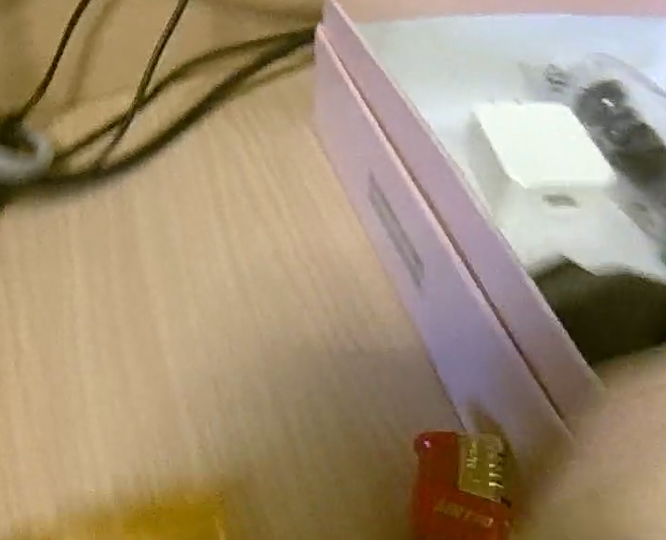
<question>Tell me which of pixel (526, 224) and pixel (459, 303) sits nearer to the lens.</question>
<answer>pixel (459, 303)</answer>
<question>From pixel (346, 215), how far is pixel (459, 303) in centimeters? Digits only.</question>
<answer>8.7</answer>
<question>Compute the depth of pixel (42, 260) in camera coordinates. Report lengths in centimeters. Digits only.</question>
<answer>25.2</answer>
